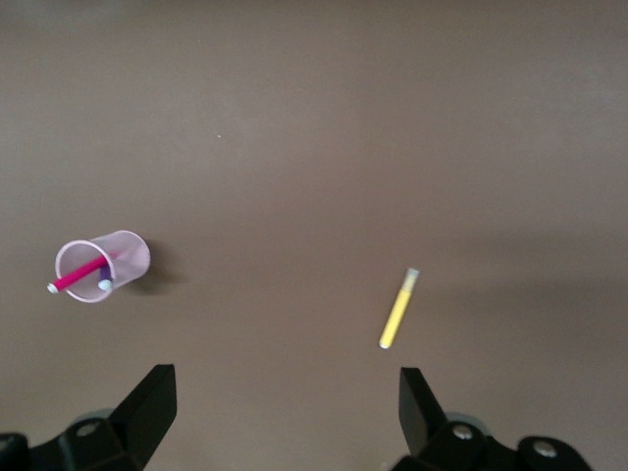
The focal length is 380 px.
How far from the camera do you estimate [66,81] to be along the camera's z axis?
58.4 cm

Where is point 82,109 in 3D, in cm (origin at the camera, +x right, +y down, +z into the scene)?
(-36.5, -20.0, 58.9)

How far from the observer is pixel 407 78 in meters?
0.52

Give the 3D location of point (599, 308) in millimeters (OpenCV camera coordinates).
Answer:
(407, 103, 541)

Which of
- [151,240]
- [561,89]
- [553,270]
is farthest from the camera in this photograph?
[151,240]

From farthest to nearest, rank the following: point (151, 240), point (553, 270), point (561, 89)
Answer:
point (151, 240) → point (553, 270) → point (561, 89)

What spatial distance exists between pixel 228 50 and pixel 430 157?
0.33 meters

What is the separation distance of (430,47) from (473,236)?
268 millimetres

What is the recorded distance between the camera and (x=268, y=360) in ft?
2.06

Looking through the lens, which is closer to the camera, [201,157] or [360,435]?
[201,157]

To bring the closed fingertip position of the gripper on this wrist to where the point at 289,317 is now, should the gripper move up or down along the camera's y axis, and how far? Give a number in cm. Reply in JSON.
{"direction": "down", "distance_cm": 6.9}

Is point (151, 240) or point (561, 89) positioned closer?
point (561, 89)

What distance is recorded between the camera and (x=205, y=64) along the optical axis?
551mm

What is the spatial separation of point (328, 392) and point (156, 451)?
350mm

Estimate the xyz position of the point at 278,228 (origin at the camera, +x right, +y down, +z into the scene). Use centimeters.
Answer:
(-5.9, -1.4, 58.2)

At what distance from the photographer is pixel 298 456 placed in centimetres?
65.4

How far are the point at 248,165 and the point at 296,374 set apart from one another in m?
0.34

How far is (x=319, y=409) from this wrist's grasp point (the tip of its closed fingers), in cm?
52.1

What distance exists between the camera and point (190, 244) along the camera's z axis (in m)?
0.61

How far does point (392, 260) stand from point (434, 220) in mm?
85

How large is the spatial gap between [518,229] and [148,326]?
1.988 feet

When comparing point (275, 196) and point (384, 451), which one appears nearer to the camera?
point (275, 196)

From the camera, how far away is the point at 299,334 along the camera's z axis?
0.61 metres

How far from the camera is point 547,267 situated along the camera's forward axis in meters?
0.54

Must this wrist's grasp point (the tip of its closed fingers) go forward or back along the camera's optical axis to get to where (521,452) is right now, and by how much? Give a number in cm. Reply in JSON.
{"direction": "back", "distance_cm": 6.7}

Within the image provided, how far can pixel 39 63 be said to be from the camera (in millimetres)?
584

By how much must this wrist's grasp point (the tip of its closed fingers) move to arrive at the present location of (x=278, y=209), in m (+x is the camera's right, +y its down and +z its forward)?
(-0.047, -0.101, 0.413)
